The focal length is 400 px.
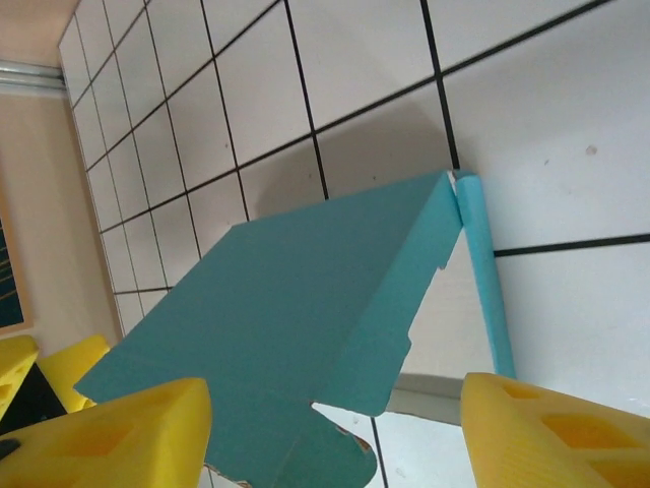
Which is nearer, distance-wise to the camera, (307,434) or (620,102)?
(307,434)

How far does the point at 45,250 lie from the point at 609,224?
0.775m

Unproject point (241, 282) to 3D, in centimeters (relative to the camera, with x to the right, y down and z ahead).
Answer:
(-4.9, 2.0, 23.5)

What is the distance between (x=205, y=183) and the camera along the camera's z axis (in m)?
0.398

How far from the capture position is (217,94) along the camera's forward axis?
35.9cm

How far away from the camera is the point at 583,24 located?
17.0 cm

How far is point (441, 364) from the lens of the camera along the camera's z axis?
24.7 centimetres

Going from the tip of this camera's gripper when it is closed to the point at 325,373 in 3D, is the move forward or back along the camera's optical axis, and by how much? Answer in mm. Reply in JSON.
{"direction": "forward", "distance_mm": 42}

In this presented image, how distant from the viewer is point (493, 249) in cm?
21.3

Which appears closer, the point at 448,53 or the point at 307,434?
the point at 307,434

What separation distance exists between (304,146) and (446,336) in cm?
16.5

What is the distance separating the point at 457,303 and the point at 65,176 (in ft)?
2.386

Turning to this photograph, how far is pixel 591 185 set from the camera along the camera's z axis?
0.583 ft

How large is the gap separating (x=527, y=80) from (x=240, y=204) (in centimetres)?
25.0

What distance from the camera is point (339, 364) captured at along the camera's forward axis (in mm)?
136

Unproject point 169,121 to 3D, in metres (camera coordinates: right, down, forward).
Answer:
(-0.167, -0.136, 0.428)

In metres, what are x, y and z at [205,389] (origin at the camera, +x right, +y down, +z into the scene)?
(-0.027, 0.032, 0.092)

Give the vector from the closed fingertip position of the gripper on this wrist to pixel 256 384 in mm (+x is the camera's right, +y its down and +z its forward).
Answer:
(-28, 17, 57)

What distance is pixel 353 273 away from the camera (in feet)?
0.564

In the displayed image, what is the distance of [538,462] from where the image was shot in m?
0.060

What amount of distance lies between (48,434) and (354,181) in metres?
0.227

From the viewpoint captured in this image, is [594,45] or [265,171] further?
[265,171]

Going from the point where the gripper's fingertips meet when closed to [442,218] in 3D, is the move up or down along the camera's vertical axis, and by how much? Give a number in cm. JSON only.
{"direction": "up", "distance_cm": 4.8}

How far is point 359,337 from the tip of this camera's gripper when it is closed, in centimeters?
5.1

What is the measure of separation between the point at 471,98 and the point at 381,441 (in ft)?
0.783

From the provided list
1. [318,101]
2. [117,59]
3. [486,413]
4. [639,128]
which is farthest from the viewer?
[117,59]

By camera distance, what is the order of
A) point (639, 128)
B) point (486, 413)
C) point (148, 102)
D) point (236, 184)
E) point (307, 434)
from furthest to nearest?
point (148, 102)
point (236, 184)
point (639, 128)
point (307, 434)
point (486, 413)
